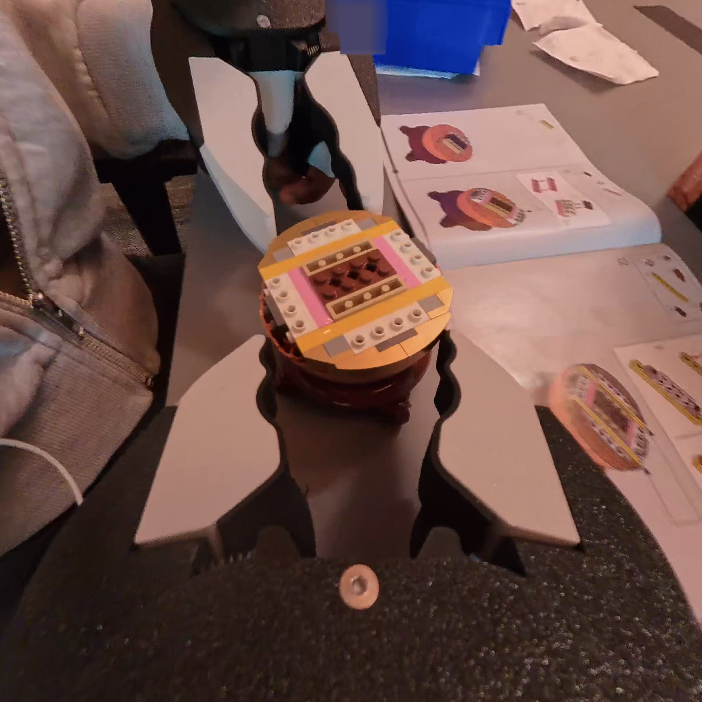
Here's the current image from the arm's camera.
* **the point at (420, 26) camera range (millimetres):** 318
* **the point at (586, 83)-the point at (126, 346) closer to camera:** point at (126, 346)
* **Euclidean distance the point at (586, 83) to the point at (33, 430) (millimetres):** 551
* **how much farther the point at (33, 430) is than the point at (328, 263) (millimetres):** 29
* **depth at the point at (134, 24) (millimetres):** 222
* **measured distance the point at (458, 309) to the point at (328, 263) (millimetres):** 99
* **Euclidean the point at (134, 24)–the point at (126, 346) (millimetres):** 206
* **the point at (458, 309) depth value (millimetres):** 203
